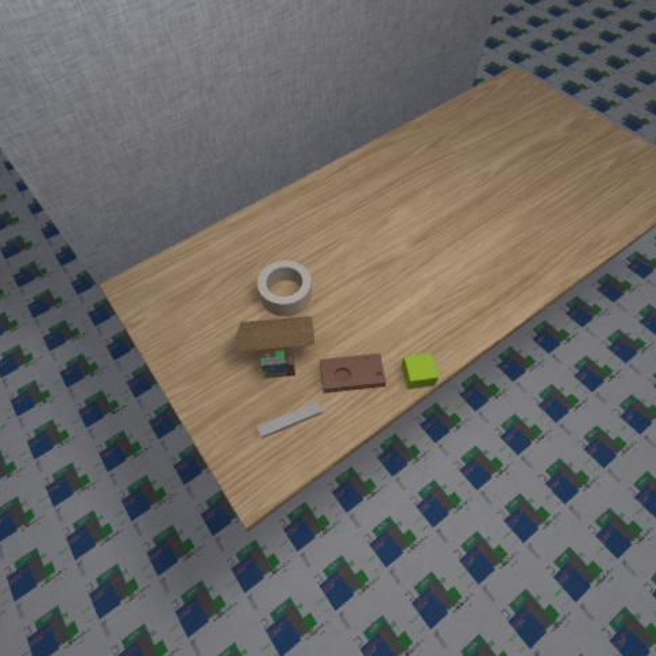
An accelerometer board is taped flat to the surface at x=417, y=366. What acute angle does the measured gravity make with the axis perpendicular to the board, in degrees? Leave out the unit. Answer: 0
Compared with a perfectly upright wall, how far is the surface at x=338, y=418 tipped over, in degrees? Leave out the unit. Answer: 90
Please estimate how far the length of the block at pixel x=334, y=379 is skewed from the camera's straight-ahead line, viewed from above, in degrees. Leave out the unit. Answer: 82
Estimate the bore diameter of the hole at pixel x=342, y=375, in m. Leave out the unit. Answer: 0.031
